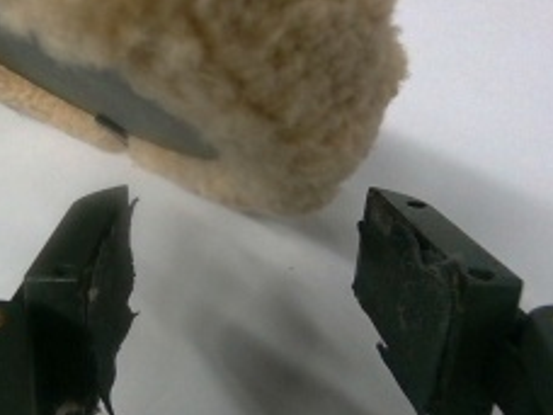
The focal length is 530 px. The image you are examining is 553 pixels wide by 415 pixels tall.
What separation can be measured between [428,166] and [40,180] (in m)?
0.107

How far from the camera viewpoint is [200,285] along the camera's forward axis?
13.1cm

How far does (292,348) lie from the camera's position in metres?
0.125

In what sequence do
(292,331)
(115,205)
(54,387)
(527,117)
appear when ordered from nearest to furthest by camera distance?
1. (54,387)
2. (115,205)
3. (292,331)
4. (527,117)

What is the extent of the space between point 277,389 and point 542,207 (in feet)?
0.261

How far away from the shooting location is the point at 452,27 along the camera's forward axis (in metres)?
0.167

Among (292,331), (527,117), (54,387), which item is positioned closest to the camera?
(54,387)

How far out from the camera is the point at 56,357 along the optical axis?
0.066 m

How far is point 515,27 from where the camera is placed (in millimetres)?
167

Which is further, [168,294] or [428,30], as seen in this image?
[428,30]

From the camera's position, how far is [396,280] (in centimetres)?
9.0

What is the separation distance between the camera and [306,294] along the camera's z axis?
131mm

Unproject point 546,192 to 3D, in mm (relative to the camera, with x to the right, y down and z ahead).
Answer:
(66, -4, 143)

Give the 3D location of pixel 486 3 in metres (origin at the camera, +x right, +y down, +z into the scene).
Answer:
(0.062, -0.062, 0.171)

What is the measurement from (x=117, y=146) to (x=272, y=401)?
8.0 cm

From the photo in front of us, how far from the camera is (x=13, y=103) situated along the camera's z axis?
0.489ft

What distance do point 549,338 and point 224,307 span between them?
0.076 metres

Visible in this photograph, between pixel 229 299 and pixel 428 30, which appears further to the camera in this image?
pixel 428 30

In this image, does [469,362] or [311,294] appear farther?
[311,294]

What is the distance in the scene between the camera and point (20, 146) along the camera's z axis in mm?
149

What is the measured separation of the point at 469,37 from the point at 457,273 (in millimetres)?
112

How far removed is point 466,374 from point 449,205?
71 mm

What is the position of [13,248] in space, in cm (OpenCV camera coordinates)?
(-7.2, 1.1, 13.5)
